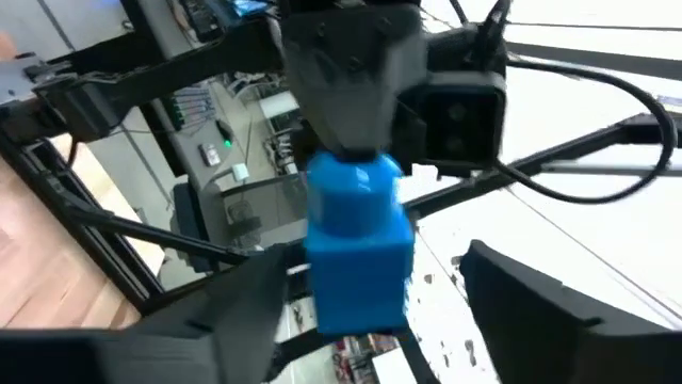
left/right distance from the fingertips to the blue plastic building block at [360, 235]
Use millimetres. A rough figure will do.
5 millimetres to the left
How far above or below the gripper's pointing line does the blue plastic building block at [360, 235] sit in the in-hand camera, in millimetres? A rough figure will do.
13 millimetres up
